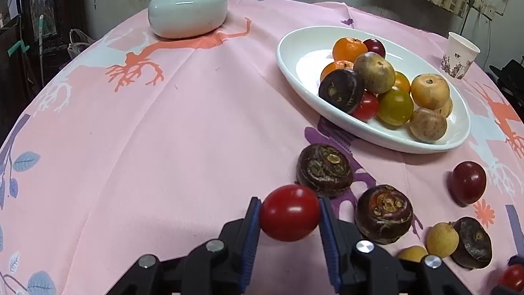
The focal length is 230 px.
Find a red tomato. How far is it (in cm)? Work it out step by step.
Location: (290, 217)
Opposite edges: (259, 213), (321, 213)
Span in pixels = 321 − 259 = 62 px
Physical span ≈ 3.0 cm
Depth = focal length × physical span / span in pixels = 230 × 3.0 / 62 = 11.1 cm
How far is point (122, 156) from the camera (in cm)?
15.3
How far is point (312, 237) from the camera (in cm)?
14.1
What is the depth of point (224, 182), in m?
0.157
